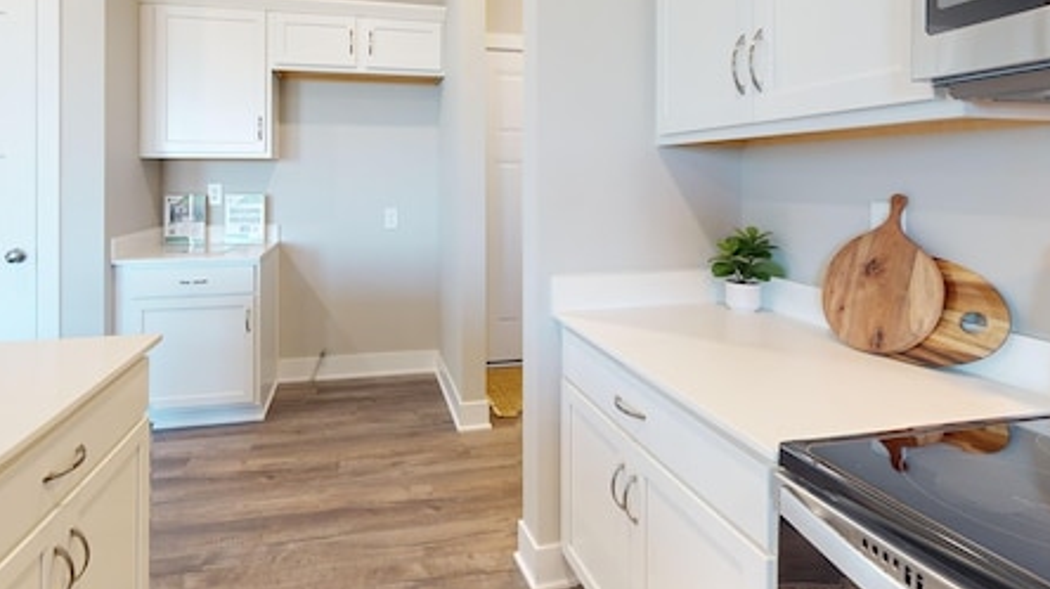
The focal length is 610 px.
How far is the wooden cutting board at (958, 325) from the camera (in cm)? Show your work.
Edges: (969, 269), (931, 367)
Physical size ≈ 21.4 cm
Apparent size = √((969 - 931)² + (367 - 269)²) = 105 px
Depth = focal length × physical size / apparent size = 610 × 21.4 / 105 = 124.3 cm
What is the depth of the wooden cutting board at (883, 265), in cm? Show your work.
Edges: (893, 193), (893, 356)
Physical size ≈ 36.8 cm
Apparent size = 356 - 193 = 163 px
Depth = focal length × physical size / apparent size = 610 × 36.8 / 163 = 137.7 cm
